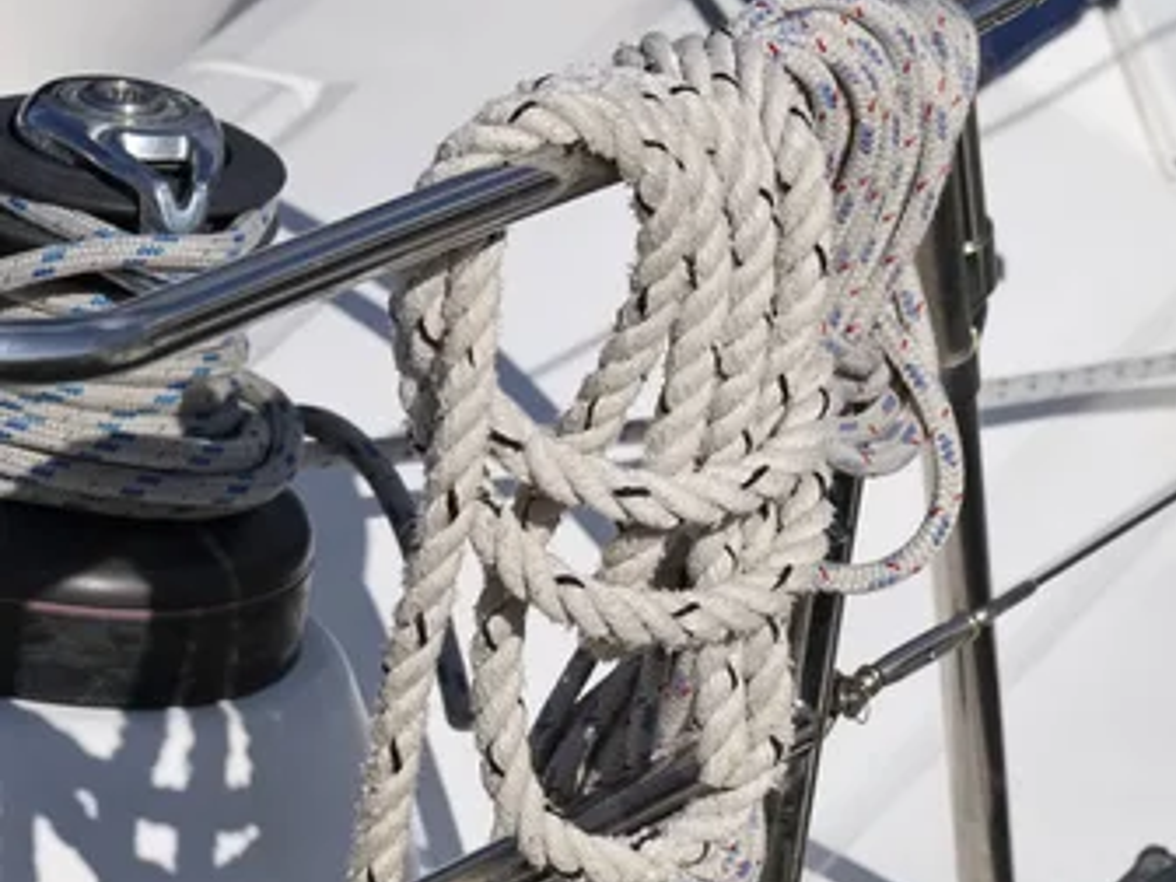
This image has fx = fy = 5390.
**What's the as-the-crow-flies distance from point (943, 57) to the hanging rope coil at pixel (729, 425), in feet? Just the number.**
0.8

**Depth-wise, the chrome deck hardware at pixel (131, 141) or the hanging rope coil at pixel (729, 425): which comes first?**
hanging rope coil

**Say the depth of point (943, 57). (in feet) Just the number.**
7.8

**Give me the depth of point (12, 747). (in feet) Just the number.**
8.9

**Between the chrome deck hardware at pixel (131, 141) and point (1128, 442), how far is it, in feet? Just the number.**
3.4

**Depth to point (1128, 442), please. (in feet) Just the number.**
11.6

